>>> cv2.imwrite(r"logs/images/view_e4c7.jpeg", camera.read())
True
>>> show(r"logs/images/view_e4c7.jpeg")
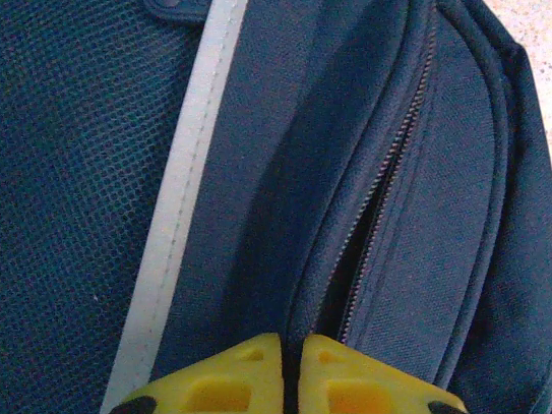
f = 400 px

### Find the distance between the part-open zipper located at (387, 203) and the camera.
About 4.4 inches

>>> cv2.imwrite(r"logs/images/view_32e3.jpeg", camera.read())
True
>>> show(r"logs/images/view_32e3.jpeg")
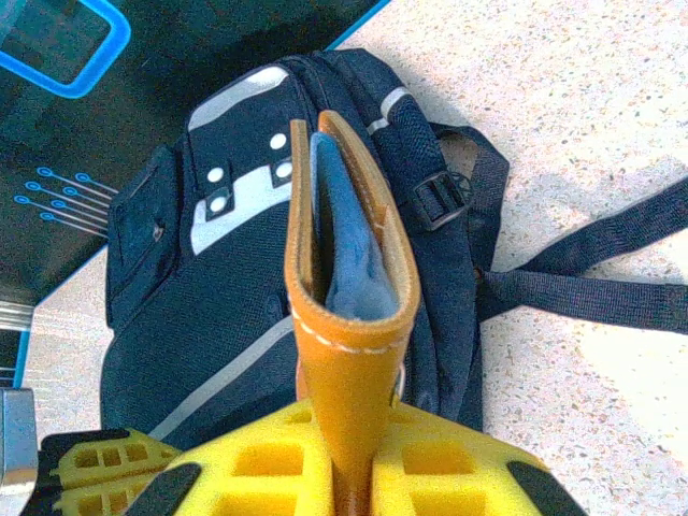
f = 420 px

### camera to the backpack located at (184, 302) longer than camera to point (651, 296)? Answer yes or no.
Yes

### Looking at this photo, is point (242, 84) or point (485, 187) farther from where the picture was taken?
Point (242, 84)

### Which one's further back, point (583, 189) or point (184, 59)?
Point (184, 59)

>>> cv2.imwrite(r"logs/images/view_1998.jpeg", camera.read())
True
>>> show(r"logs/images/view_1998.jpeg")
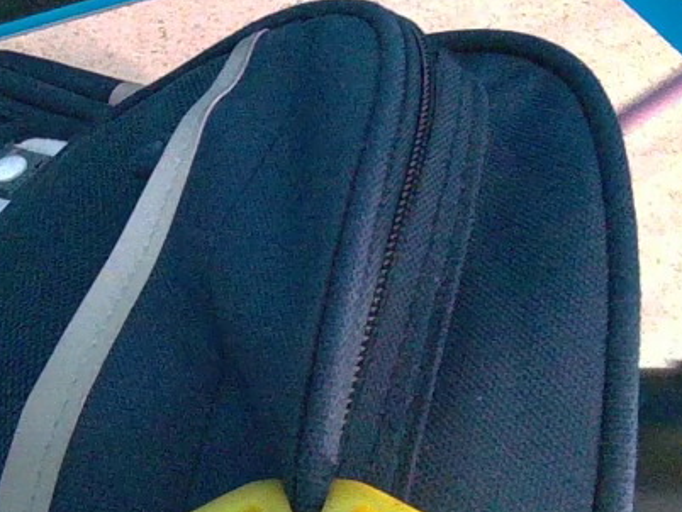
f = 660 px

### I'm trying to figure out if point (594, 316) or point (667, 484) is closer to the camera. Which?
Point (594, 316)

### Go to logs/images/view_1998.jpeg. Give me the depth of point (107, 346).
About 5.0 inches

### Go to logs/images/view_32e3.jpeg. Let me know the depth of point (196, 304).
About 11.5 inches

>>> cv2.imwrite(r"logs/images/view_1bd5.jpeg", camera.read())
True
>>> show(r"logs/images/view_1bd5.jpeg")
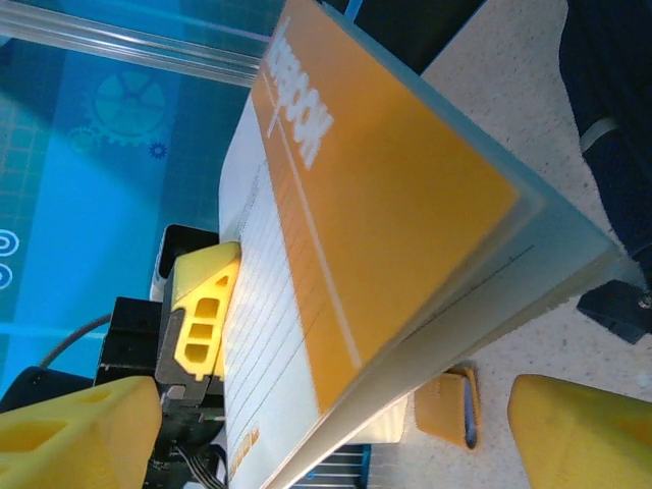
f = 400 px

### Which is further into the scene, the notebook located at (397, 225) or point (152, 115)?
Point (152, 115)

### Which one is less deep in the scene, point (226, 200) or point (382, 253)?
Point (382, 253)

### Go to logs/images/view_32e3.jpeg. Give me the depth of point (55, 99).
About 18.4 inches

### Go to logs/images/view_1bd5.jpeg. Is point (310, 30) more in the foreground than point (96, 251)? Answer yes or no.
Yes

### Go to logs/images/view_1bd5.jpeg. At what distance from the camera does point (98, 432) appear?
About 2.8 inches

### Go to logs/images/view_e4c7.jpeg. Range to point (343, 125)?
About 3.9 inches

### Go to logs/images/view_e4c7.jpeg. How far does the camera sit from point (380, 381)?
About 2.7 inches

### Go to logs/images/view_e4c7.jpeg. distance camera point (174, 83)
About 4.2 inches

